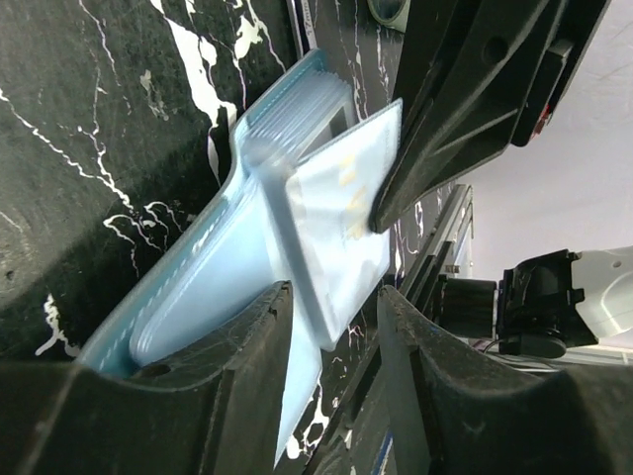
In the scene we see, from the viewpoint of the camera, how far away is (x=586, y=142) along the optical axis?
0.569m

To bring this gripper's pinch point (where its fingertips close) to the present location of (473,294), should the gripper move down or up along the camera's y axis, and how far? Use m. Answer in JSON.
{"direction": "down", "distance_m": 0.038}

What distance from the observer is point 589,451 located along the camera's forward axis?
0.099 feet

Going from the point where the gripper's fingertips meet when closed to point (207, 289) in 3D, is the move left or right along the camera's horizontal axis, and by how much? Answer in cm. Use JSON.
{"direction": "left", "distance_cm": 3.5}

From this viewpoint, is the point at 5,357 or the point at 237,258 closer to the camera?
the point at 5,357

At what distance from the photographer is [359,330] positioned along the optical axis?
0.869 ft

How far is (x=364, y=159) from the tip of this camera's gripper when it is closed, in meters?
0.049

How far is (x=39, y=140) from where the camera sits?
9.3 centimetres

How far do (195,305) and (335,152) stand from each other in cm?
6.6

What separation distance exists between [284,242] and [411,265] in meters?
0.251

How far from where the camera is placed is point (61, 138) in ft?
0.318

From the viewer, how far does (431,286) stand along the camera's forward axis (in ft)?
1.402

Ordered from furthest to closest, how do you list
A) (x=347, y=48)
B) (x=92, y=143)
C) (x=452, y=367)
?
(x=347, y=48), (x=92, y=143), (x=452, y=367)

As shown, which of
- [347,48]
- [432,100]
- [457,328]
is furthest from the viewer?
[457,328]

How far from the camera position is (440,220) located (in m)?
0.496

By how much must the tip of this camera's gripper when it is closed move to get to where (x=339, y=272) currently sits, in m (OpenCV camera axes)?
(0.004, -0.005, 0.022)

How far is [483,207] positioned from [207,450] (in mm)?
684

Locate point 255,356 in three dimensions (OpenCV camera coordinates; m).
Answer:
(-0.013, 0.025, 0.091)

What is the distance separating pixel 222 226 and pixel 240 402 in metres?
0.054

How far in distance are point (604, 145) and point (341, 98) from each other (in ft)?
1.819

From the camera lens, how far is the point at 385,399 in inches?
12.92

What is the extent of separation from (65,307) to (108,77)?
5.5cm

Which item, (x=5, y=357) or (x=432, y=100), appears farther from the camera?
(x=432, y=100)

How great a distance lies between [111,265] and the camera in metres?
0.109

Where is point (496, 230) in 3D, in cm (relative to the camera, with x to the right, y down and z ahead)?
(29.4, -1.2, 68.5)

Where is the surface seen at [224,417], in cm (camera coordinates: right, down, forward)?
(-1.4, 2.8, 6.7)

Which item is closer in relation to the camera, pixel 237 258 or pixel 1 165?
pixel 1 165
